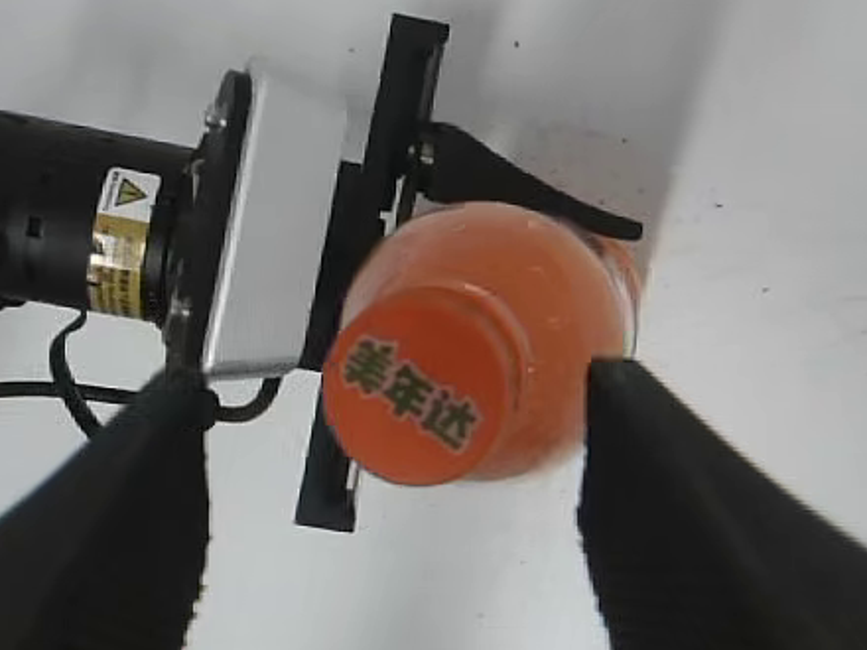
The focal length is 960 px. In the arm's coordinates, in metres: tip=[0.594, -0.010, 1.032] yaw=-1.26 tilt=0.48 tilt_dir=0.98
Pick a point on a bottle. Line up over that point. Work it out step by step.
Bottle: at (483, 308)
Spot straight below the gripper: (437, 397)
Error right in the image ≈ 0.006 m
Error up in the image ≈ 0.012 m
Image right, in the arm's axes = (cos(yaw), sin(yaw)) = (cos(-1.26), sin(-1.26)) = (0.306, -0.952)
Image up, in the arm's axes = (-sin(yaw), cos(yaw)) = (0.952, 0.306)
Move = error right · image right + error up · image up = 0.006 · (0.306, -0.952) + 0.012 · (0.952, 0.306) = (0.013, -0.002) m
Goal = tip + move = (0.594, -0.010) + (0.013, -0.002) = (0.607, -0.012) m
Distance to move = √(0.013² + (-0.002)²) = 0.013 m
Lined up already (within 0.02 m)? 0.013 < 0.02, so yes
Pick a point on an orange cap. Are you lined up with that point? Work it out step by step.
Orange cap: at (422, 375)
Spot straight below the gripper: (437, 397)
Error right in the image ≈ -0.002 m
Error up in the image ≈ 0.003 m
Image right, in the arm's axes = (cos(yaw), sin(yaw)) = (cos(-1.26), sin(-1.26)) = (0.306, -0.952)
Image up, in the arm's axes = (-sin(yaw), cos(yaw)) = (0.952, 0.306)
Move = error right · image right + error up · image up = -0.002 · (0.306, -0.952) + 0.003 · (0.952, 0.306) = (0.002, 0.003) m
Goal = tip + move = (0.594, -0.010) + (0.002, 0.003) = (0.596, -0.007) m
Distance to move = √(0.002² + 0.003²) = 0.004 m
Lined up (within 0.02 m)? 0.004 < 0.02, so yes
